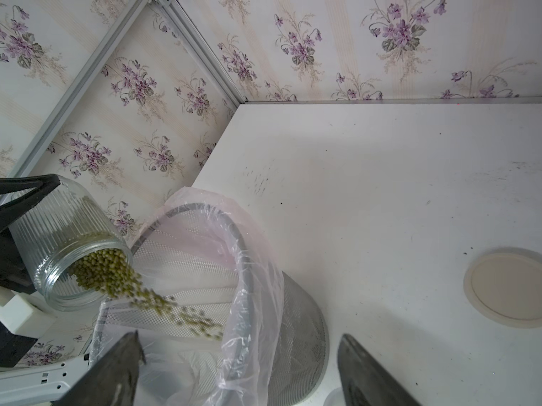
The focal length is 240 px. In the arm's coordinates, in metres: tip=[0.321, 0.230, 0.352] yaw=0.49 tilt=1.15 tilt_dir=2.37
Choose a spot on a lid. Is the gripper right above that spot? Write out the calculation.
Lid: pixel (514, 289)
Spot straight below the gripper: (378, 374)
Gap right in the image ≈ 0.174 m
Gap up in the image ≈ 0.080 m
Image right, in the arm's axes = (cos(yaw), sin(yaw)) = (cos(0.49), sin(0.49)) = (0.882, 0.471)
Image up, in the arm's axes = (-sin(yaw), cos(yaw)) = (-0.471, 0.882)
Move = gap right × image right + gap up × image up = 0.174 × (0.882, 0.471) + 0.080 × (-0.471, 0.882) = (0.116, 0.153) m
Goal = tip + move = (0.321, 0.230) + (0.116, 0.153) = (0.437, 0.383) m
Length of the move = √(0.116² + 0.153²) = 0.192 m
Lined up (within 0.02 m)? 0.192 ≥ 0.02, so no
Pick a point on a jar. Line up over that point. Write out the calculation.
Jar: pixel (66, 228)
Spot straight below the gripper: (378, 374)
Gap right in the image ≈ -0.181 m
Gap up in the image ≈ 0.100 m
Image right, in the arm's axes = (cos(yaw), sin(yaw)) = (cos(0.49), sin(0.49)) = (0.882, 0.471)
Image up, in the arm's axes = (-sin(yaw), cos(yaw)) = (-0.471, 0.882)
Move = gap right × image right + gap up × image up = -0.181 × (0.882, 0.471) + 0.100 × (-0.471, 0.882) = (-0.207, 0.003) m
Goal = tip + move = (0.321, 0.230) + (-0.207, 0.003) = (0.114, 0.233) m
Length of the move = √((-0.207)² + 0.003²) = 0.207 m
Lined up to begin with (within 0.02 m)? 0.207 ≥ 0.02, so no
